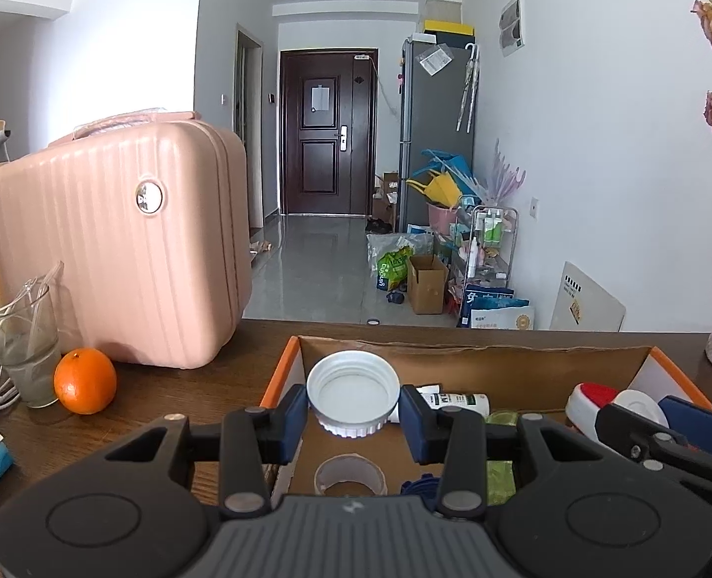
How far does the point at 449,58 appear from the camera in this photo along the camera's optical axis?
7.755 ft

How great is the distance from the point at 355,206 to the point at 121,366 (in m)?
4.38

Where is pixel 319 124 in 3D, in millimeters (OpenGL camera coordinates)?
(-433, 1991, -4194)

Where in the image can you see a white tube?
(450, 399)

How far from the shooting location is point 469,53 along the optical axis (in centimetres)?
232.9

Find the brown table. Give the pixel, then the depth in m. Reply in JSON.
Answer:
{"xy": [151, 393], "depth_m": 0.305}

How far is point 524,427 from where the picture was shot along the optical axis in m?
0.09

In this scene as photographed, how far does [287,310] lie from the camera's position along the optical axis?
2289mm

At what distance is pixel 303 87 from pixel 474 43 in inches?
92.08

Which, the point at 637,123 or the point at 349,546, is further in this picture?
the point at 637,123

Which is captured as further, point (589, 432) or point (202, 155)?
point (202, 155)

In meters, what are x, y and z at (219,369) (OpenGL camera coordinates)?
(-0.137, -0.080, -0.348)

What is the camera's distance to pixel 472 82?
241.5 cm

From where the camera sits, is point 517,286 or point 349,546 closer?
point 349,546

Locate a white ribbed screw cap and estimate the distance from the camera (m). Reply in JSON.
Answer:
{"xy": [353, 394], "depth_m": 0.147}

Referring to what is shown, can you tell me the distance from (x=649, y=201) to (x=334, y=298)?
194.8 centimetres

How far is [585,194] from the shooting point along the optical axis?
3.756ft

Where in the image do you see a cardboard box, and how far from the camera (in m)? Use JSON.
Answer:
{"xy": [476, 359], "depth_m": 0.277}

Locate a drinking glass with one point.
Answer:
[24,344]

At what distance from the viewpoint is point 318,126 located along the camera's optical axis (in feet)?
13.80

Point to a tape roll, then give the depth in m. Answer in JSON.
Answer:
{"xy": [351, 475], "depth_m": 0.219}

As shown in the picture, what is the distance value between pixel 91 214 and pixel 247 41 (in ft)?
12.15

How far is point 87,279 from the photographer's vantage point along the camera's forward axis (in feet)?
0.94
